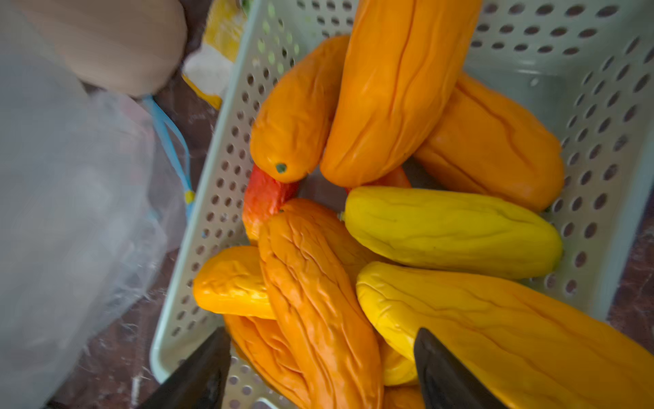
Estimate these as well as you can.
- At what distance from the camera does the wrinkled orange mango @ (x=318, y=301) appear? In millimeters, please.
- 138 millimeters.
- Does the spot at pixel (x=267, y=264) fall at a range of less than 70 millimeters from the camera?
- Nope.
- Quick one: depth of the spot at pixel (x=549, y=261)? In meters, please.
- 0.125 meters.
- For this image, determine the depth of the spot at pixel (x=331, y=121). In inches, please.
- 6.8 inches.
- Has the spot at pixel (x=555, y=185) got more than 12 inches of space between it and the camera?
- Nope.
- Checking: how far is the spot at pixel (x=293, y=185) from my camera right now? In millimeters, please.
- 223 millimeters.
